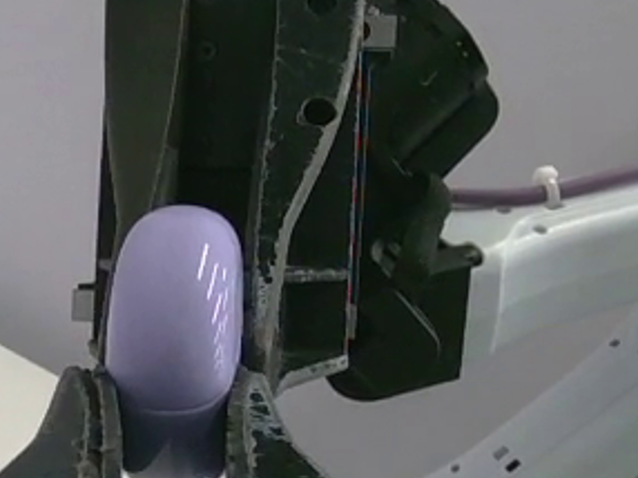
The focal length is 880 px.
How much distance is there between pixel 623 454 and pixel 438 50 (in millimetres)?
259

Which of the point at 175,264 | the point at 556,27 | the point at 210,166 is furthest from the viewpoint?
the point at 556,27

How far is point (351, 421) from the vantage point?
0.806 meters

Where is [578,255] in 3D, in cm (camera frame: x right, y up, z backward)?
(10.9, -0.8, -39.4)

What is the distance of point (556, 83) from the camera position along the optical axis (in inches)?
28.74

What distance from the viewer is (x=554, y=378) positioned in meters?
0.812

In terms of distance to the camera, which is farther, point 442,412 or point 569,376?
point 442,412

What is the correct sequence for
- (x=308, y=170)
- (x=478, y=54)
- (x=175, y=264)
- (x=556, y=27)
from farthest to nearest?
(x=556, y=27)
(x=478, y=54)
(x=308, y=170)
(x=175, y=264)

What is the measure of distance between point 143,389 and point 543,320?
0.295m

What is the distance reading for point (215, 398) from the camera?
12.9 cm

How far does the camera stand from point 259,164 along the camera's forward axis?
0.198 meters

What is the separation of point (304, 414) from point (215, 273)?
2.242 feet

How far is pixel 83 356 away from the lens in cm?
75.9

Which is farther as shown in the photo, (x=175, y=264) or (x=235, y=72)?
(x=235, y=72)

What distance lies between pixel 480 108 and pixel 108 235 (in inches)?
6.25

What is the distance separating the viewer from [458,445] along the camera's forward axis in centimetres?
81.8

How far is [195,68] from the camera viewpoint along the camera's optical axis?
23.3cm

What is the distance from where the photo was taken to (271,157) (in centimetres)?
19.9

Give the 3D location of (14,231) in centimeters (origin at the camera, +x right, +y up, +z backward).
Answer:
(-26.3, 0.7, -73.0)

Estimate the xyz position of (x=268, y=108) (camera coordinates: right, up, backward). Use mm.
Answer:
(-12, 31, -209)

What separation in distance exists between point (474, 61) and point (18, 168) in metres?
0.503

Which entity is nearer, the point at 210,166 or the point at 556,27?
the point at 210,166
